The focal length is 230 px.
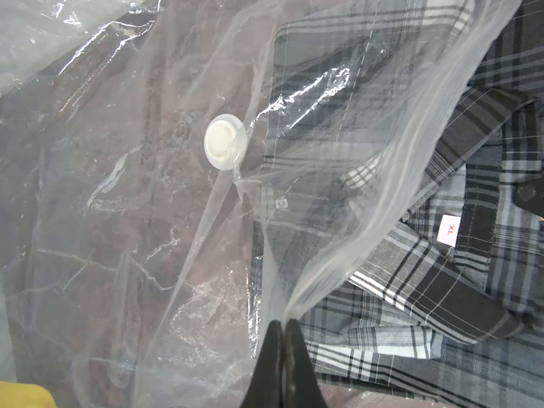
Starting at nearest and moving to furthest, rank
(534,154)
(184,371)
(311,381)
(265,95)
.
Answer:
(311,381), (534,154), (265,95), (184,371)

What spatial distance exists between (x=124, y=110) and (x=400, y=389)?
1.327 ft

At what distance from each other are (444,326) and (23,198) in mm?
521

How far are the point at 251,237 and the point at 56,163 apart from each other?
30.1cm

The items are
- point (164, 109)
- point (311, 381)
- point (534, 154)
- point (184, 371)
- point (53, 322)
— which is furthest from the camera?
point (53, 322)

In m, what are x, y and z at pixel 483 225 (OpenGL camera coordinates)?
(0.165, -0.016, -0.166)

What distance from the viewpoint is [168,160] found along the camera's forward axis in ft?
0.916

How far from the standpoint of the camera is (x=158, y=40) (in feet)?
0.953

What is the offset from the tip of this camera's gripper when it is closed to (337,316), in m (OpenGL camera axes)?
(0.051, -0.042, -0.101)

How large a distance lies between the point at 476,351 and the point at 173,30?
423 millimetres

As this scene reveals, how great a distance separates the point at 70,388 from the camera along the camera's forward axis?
1.006ft

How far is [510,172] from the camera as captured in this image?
161 mm

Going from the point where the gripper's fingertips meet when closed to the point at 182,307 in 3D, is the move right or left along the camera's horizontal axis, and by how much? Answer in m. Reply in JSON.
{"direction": "left", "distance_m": 0.106}

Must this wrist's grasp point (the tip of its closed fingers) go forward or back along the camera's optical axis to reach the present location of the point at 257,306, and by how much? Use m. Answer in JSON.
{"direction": "forward", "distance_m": 0.138}

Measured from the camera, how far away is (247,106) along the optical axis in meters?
0.247

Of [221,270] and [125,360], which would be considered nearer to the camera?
[221,270]

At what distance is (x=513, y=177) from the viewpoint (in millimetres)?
160

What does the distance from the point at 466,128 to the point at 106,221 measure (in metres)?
0.388

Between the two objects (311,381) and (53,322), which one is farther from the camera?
(53,322)

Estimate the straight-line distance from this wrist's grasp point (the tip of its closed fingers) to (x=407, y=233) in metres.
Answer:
0.130

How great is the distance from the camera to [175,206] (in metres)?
0.274

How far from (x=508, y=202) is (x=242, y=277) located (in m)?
0.236

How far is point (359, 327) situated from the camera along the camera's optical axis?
0.188 metres

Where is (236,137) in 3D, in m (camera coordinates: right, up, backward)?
(-0.038, 0.068, -0.249)

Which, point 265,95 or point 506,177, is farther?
point 265,95

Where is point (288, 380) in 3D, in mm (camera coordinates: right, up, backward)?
(5, -48, -66)

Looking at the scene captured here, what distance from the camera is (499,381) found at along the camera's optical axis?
0.511 feet
